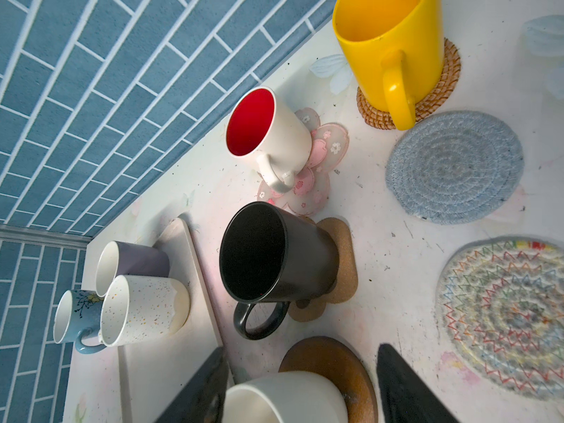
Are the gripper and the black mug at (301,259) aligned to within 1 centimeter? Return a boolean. False
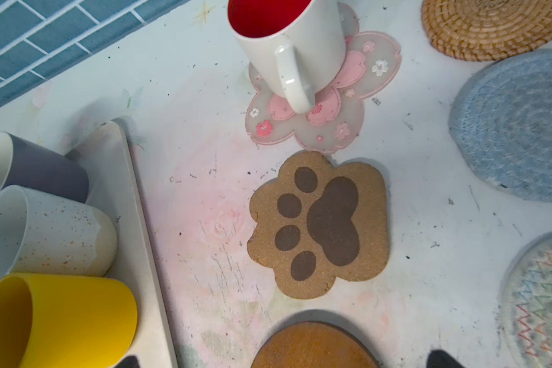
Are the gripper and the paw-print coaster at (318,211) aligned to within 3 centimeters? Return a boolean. False
